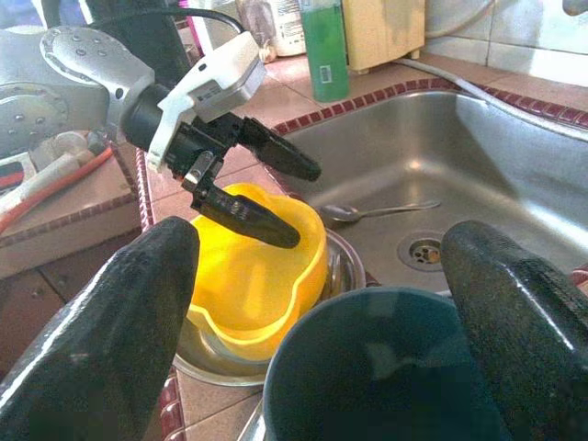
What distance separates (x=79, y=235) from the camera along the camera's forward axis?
0.728m

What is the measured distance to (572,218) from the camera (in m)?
0.452

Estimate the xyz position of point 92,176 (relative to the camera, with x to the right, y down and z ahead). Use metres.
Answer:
(-0.449, -0.090, 0.819)

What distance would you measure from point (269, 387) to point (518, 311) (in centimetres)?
9.1

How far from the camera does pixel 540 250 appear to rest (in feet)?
1.535

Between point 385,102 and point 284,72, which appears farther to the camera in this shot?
point 284,72

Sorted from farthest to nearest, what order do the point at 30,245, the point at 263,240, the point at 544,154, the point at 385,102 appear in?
1. the point at 30,245
2. the point at 385,102
3. the point at 544,154
4. the point at 263,240

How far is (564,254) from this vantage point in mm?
450

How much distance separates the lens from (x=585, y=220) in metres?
0.437

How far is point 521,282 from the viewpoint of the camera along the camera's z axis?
0.067m

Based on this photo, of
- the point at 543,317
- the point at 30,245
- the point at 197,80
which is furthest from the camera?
the point at 30,245

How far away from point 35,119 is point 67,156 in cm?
69.5

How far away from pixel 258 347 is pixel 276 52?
2.696 feet

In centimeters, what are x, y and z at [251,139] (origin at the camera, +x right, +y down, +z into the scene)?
(-3.5, -6.2, 29.6)

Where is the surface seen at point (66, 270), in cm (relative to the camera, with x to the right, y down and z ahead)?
(-47.7, 11.2, 77.2)

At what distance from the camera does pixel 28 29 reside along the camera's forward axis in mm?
229

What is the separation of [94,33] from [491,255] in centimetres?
27.4

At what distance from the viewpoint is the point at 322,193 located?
62.1 cm

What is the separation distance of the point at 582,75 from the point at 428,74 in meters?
0.209

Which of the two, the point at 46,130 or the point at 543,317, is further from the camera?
the point at 46,130

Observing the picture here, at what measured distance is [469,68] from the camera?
1.949 ft

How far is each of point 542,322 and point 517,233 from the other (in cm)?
51.0

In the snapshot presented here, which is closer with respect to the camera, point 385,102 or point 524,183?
point 524,183
